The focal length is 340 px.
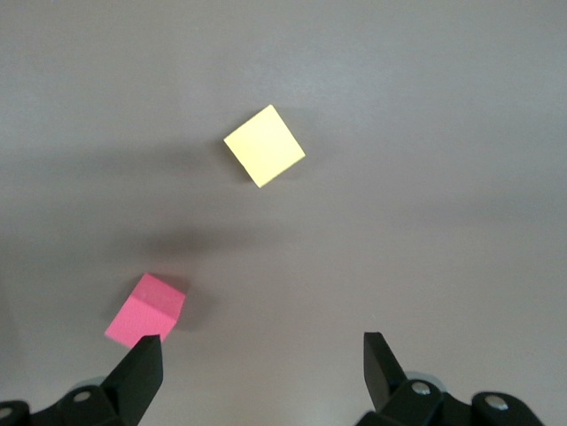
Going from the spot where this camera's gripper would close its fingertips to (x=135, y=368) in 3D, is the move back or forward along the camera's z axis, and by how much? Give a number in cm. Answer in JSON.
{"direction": "back", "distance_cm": 4.2}

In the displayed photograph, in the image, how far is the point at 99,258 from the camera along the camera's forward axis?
0.426 meters

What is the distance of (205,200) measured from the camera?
0.421 m

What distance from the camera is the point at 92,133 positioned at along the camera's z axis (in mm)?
387

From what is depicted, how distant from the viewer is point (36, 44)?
359 mm

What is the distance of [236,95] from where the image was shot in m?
0.392

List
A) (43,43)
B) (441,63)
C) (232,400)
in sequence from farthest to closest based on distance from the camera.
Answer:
(232,400)
(441,63)
(43,43)

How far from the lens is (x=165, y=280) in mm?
443

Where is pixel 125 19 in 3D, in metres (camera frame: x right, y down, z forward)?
(-0.170, -0.207, 0.361)

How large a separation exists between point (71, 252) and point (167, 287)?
124 mm

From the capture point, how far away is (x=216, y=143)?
1.325ft

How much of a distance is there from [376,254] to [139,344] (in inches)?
14.65

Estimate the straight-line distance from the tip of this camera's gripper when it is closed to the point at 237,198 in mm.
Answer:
276

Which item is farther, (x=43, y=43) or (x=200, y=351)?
(x=200, y=351)

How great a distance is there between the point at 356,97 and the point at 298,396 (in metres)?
0.430

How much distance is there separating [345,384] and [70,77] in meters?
0.540

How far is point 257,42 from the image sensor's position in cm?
37.9

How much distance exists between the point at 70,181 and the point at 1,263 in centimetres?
13.8

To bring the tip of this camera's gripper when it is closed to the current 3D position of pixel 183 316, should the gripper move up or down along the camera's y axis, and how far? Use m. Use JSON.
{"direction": "down", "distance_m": 0.077}

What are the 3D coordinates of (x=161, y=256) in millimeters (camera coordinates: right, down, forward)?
(-157, 54, 434)

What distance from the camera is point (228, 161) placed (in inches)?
16.17

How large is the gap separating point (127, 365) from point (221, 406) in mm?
447

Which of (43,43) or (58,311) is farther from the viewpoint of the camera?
(58,311)

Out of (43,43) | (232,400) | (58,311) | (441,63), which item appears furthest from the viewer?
(232,400)

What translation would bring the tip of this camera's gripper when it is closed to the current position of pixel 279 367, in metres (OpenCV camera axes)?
(0.002, 0.163, 0.332)

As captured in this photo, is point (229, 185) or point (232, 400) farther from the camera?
point (232, 400)

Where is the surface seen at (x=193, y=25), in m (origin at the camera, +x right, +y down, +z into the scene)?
(-0.100, -0.205, 0.369)
